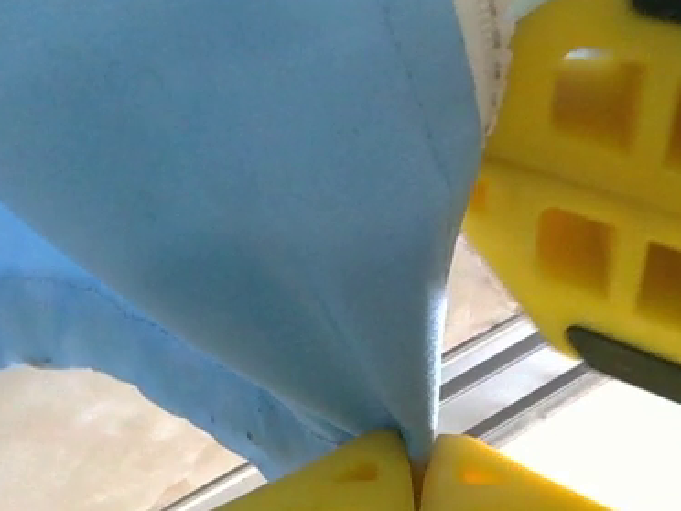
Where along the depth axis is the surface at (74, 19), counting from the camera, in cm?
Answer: 7.8 cm
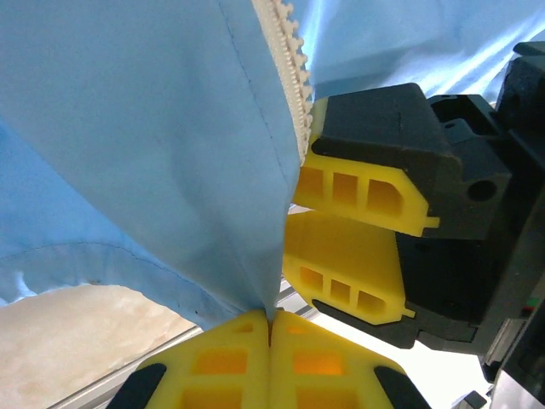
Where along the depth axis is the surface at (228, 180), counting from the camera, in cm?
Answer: 8.0 cm
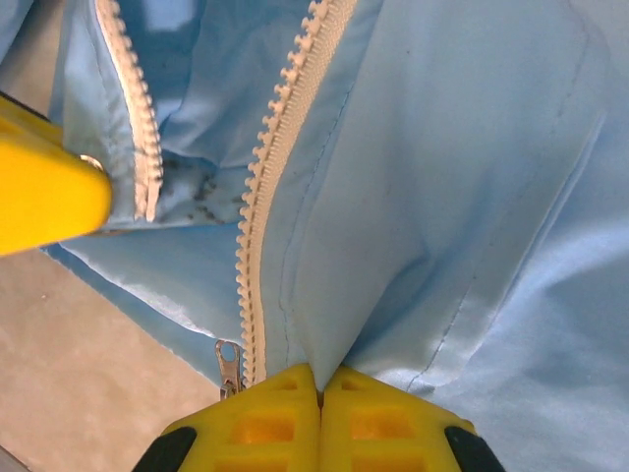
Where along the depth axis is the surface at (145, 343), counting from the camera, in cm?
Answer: 19.7 cm
